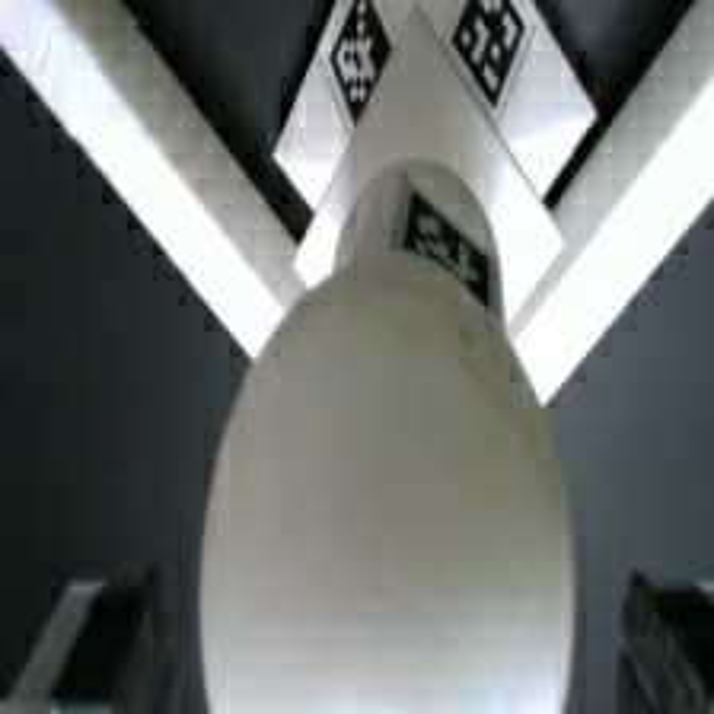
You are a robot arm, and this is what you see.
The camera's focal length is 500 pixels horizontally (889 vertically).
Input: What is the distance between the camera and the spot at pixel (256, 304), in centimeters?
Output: 19.8 centimeters.
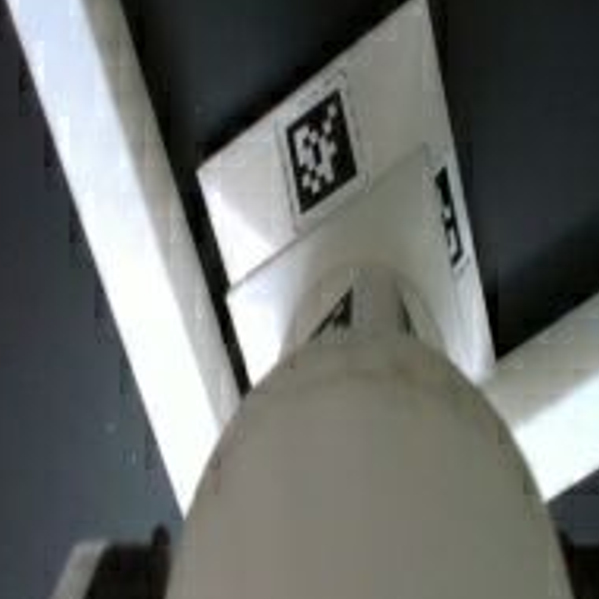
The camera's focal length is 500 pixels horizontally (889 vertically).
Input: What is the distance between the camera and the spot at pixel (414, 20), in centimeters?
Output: 16.4 centimeters.
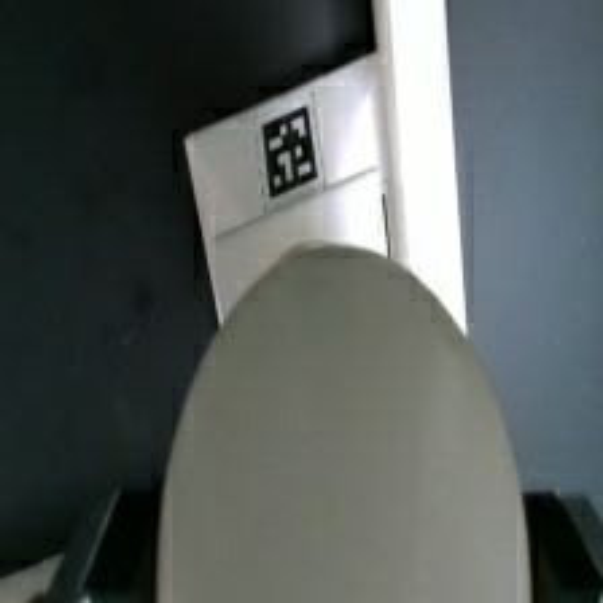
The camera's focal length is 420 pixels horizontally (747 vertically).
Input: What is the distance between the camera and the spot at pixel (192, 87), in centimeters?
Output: 18.7 centimeters.
